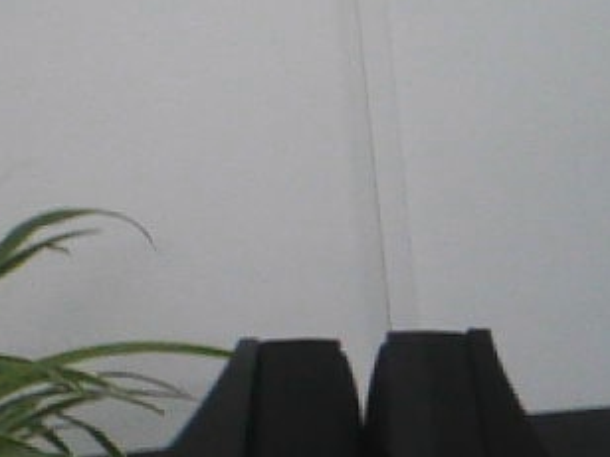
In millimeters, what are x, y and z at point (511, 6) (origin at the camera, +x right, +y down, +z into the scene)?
(184, -197, 849)

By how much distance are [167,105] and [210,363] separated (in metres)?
0.243

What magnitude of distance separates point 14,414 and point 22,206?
0.318 m

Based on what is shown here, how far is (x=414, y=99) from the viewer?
87.1 cm

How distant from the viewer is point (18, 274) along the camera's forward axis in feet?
3.009

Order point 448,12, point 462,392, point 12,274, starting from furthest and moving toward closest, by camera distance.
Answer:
1. point 12,274
2. point 448,12
3. point 462,392

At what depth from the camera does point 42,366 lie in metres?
0.548

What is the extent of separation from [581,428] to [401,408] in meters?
0.856

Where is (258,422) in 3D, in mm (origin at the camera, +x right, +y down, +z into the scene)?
(-5, 20, 102)

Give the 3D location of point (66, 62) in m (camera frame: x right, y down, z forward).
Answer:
(-0.210, -0.147, 0.870)

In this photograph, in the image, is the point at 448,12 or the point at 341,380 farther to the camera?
the point at 448,12

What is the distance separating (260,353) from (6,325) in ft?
2.833

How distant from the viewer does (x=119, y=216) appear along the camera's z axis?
891mm

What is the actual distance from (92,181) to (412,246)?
298 mm

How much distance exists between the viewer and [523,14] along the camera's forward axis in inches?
33.47

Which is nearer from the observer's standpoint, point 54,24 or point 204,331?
point 54,24

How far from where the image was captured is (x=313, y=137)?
880mm

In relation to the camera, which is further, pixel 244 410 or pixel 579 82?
pixel 579 82

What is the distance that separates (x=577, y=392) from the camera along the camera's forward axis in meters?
0.937

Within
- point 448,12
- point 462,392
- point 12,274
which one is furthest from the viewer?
point 12,274

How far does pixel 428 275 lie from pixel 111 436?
335 millimetres

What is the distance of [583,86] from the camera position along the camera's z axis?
86.4 cm

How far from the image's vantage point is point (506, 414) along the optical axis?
10.0 cm
